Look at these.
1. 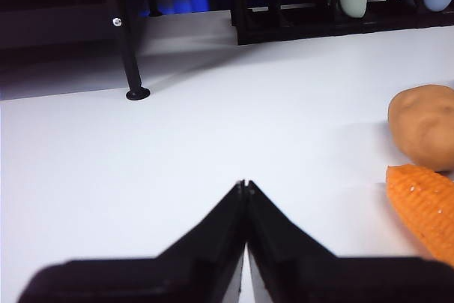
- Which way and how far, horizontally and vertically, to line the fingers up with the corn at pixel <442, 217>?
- right by 4.4 inches and down by 1.8 inches
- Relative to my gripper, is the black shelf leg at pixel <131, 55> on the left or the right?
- left
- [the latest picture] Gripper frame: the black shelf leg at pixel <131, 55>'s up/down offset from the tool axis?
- up by 0.3 inches
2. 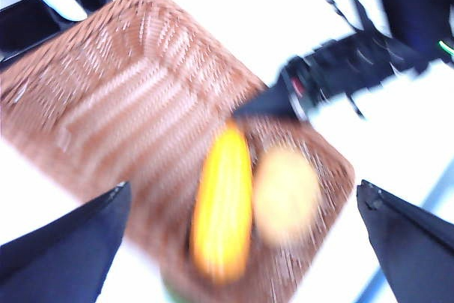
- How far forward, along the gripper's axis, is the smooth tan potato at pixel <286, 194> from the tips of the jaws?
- about 6.1 inches
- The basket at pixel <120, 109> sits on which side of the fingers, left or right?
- left
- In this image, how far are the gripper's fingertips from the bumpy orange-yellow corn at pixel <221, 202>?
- about 6.5 inches
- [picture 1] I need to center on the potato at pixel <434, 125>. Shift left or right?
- right
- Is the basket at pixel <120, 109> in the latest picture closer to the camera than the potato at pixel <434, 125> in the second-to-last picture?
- no
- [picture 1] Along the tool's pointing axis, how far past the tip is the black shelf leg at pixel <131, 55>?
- about 10.7 inches
